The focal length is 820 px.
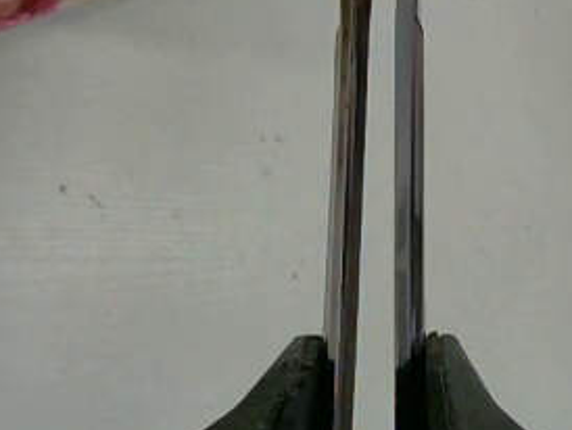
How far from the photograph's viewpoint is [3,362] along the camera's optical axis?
281mm

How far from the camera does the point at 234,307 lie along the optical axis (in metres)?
0.332

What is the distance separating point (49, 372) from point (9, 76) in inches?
3.96

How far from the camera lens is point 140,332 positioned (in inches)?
12.13

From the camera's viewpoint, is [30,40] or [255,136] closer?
[30,40]

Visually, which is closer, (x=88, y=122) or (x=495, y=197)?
(x=88, y=122)

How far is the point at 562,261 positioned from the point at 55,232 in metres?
0.290

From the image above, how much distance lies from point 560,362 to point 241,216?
219 mm

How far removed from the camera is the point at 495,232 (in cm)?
42.9

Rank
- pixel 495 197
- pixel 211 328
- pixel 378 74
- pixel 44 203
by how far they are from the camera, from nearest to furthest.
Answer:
pixel 44 203, pixel 211 328, pixel 378 74, pixel 495 197

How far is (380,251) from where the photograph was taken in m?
0.379

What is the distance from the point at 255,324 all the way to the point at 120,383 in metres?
0.059

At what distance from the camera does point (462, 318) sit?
1.327 feet

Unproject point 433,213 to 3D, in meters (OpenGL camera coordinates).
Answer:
(0.074, 0.000, -0.403)

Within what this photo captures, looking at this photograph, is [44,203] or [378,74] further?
[378,74]

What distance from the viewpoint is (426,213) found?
40.0cm

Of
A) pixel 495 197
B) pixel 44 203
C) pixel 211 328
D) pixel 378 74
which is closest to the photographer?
pixel 44 203

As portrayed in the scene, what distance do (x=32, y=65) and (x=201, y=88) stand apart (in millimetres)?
65

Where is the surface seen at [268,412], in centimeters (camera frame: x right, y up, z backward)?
(-0.2, -2.4, -10.1)

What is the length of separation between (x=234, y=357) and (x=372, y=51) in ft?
0.530

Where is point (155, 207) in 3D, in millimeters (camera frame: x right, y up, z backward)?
(-47, 3, -318)

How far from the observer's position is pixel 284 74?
1.183 feet

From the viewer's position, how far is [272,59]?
0.358m
